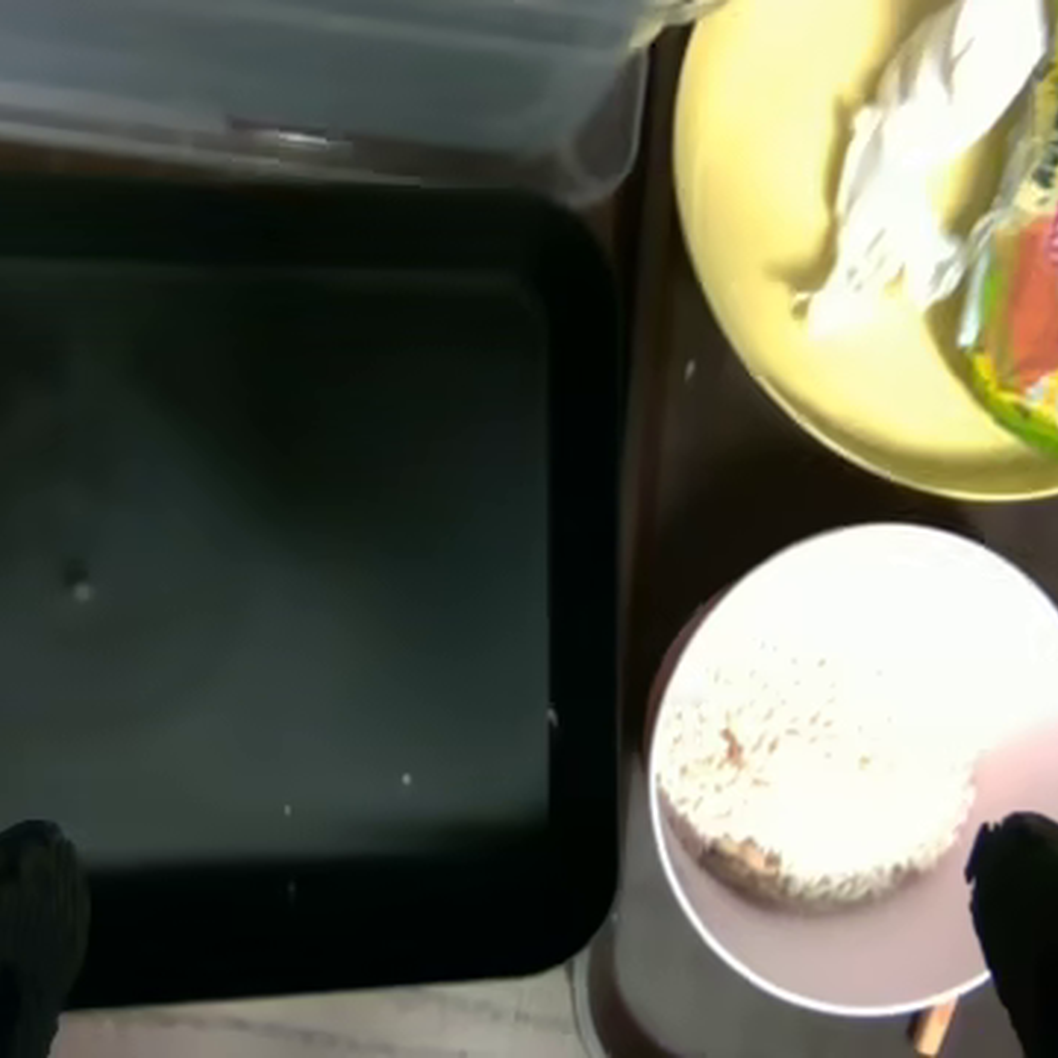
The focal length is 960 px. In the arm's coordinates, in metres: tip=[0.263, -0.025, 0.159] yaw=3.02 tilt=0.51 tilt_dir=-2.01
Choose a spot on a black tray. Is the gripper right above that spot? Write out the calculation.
Black tray: at (98, 474)
Going straight down, the gripper lands at: (410, 667)
Gap right in the image ≈ -0.082 m
Gap up in the image ≈ 0.050 m
Image right, in the arm's axes = (cos(yaw), sin(yaw)) = (cos(3.02), sin(3.02)) = (-0.993, 0.121)
Image up, in the arm's axes = (-sin(yaw), cos(yaw)) = (-0.121, -0.993)
Move = gap right × image right + gap up × image up = -0.082 × (-0.993, 0.121) + 0.050 × (-0.121, -0.993) = (0.075, -0.060) m
Goal = tip + move = (0.263, -0.025) + (0.075, -0.060) = (0.338, -0.085) m
Distance to move = √(0.075² + (-0.060)²) = 0.096 m
Lined up (within 0.02 m)? 0.096 ≥ 0.02, so no
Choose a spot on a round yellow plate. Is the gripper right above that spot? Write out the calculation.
Round yellow plate: at (786, 60)
Going straight down, the gripper lands at: (410, 667)
Gap right in the image ≈ 0.101 m
Gap up in the image ≈ 0.172 m
Image right, in the arm's axes = (cos(yaw), sin(yaw)) = (cos(3.02), sin(3.02)) = (-0.993, 0.121)
Image up, in the arm's axes = (-sin(yaw), cos(yaw)) = (-0.121, -0.993)
Move = gap right × image right + gap up × image up = 0.101 × (-0.993, 0.121) + 0.172 × (-0.121, -0.993) = (-0.121, -0.159) m
Goal = tip + move = (0.263, -0.025) + (-0.121, -0.159) = (0.142, -0.184) m
Distance to move = √((-0.121)² + (-0.159)²) = 0.200 m
Lined up (within 0.02 m)? 0.200 ≥ 0.02, so no
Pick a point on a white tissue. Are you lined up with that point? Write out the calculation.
White tissue: at (956, 74)
Going straight down, the gripper lands at: (410, 667)
Gap right in the image ≈ 0.140 m
Gap up in the image ≈ 0.161 m
Image right, in the arm's axes = (cos(yaw), sin(yaw)) = (cos(3.02), sin(3.02)) = (-0.993, 0.121)
Image up, in the arm's axes = (-sin(yaw), cos(yaw)) = (-0.121, -0.993)
Move = gap right × image right + gap up × image up = 0.140 × (-0.993, 0.121) + 0.161 × (-0.121, -0.993) = (-0.159, -0.143) m
Goal = tip + move = (0.263, -0.025) + (-0.159, -0.143) = (0.104, -0.168) m
Distance to move = √((-0.159)² + (-0.143)²) = 0.214 m
Lined up (within 0.02 m)? 0.214 ≥ 0.02, so no
